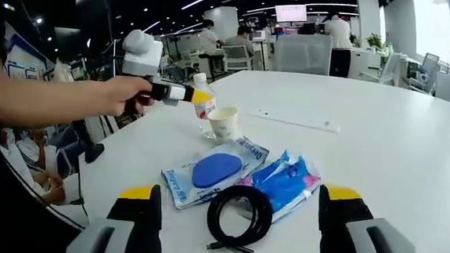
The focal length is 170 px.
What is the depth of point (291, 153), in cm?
36.7
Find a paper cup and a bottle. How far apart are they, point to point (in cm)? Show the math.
Paper cup: pixel (228, 125), depth ≈ 40.1 cm
Bottle: pixel (202, 108), depth ≈ 42.9 cm
Difference across the image ≈ 8.1 cm
Depth difference = 42.9 - 40.1 = 2.8 cm
Distance = √(difference across the image² + depth difference²) = √(8.1² + 2.8²) = 8.6 cm
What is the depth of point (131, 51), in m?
0.218
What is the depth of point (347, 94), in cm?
62.8
